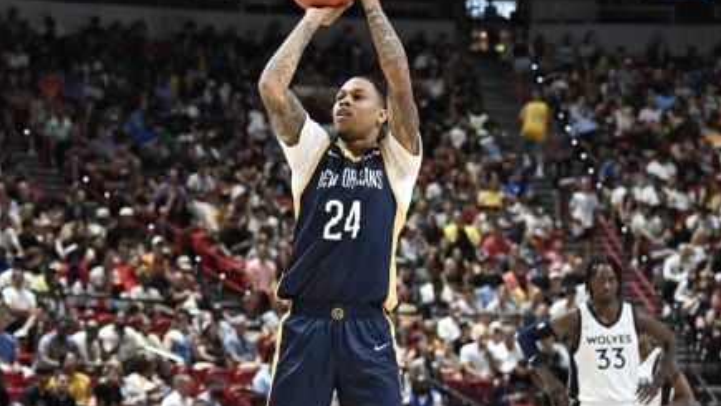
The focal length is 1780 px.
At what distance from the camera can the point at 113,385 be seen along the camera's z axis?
61.3 ft

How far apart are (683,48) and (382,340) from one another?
3102 cm

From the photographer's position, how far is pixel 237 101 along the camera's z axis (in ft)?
106

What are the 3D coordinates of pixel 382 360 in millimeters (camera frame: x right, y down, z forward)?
(91, 668, 7538)

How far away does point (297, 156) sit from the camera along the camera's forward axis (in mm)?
7813

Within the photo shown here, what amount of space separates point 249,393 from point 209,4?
17628 mm

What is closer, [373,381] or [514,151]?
[373,381]

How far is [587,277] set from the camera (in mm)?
12023

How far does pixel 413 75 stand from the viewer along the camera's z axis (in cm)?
3533

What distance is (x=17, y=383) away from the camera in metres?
18.9

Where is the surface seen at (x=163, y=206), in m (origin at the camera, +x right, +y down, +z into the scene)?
(-3.02, 0.05, 27.18)

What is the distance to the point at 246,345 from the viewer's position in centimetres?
2181

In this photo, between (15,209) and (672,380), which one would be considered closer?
(672,380)

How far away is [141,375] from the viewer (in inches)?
783

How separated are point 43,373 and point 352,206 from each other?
439 inches

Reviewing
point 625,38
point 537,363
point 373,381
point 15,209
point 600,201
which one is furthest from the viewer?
point 625,38

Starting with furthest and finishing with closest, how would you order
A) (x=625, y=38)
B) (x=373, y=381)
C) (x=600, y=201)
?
1. (x=625, y=38)
2. (x=600, y=201)
3. (x=373, y=381)

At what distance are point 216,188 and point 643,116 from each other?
957cm

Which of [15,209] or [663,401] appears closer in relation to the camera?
[663,401]

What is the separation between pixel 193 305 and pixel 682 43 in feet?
59.1

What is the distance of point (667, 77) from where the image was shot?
35351 millimetres

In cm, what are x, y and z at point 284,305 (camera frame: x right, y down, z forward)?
(-97, 130, 2251)

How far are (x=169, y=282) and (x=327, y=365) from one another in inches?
639
